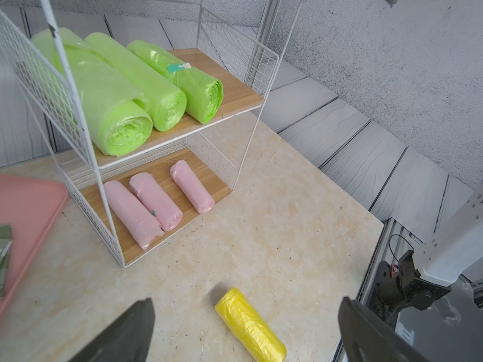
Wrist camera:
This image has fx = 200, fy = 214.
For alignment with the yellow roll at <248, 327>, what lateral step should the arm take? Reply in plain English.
The off-center distance of the yellow roll at <248, 327> from the gripper centerline is 1.2 cm to the right.

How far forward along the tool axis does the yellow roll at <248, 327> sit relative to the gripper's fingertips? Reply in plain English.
Counting only the direction the gripper points, the yellow roll at <248, 327> is ahead of the jaw tips by 14.3 cm.

